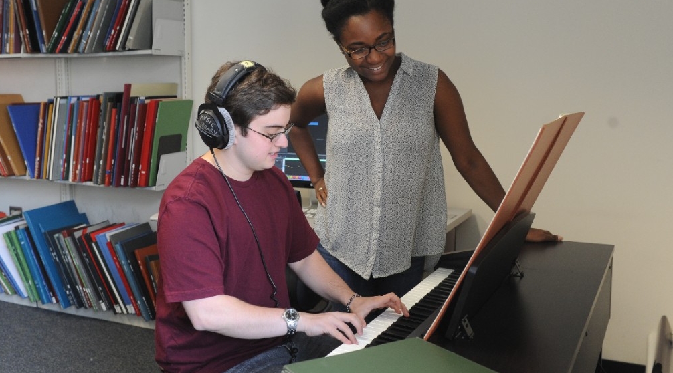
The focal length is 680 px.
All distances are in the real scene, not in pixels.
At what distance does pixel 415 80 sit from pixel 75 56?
85.6 inches

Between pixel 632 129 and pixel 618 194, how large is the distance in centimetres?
25

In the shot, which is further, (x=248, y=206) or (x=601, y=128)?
(x=601, y=128)

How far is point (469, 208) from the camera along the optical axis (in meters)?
2.85

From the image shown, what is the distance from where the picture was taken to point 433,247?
1847mm

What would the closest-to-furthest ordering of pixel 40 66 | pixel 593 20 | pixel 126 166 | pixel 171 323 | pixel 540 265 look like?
pixel 171 323 < pixel 540 265 < pixel 593 20 < pixel 126 166 < pixel 40 66

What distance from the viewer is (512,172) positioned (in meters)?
2.77

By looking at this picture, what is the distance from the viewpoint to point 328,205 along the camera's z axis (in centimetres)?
183

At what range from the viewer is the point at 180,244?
1.32 metres

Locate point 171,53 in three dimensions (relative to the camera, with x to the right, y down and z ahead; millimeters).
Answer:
(-765, -619, 3127)

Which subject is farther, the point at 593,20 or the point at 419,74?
the point at 593,20

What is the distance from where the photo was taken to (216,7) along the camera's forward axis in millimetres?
3178

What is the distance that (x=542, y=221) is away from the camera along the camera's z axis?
2.73m

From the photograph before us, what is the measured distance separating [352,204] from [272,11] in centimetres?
159

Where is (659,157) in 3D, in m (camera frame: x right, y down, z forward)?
(1.18, -0.11, 2.56)

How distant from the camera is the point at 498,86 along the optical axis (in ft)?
8.97

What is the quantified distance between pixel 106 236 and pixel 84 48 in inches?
34.5

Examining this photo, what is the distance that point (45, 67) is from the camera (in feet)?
11.8

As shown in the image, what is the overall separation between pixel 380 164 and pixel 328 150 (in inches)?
8.5

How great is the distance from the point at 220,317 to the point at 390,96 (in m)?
0.75

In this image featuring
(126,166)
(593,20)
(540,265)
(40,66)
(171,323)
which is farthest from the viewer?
(40,66)

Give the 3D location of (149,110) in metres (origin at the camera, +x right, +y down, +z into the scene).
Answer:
(-0.82, -0.33, 2.97)

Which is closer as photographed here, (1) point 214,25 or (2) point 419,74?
(2) point 419,74
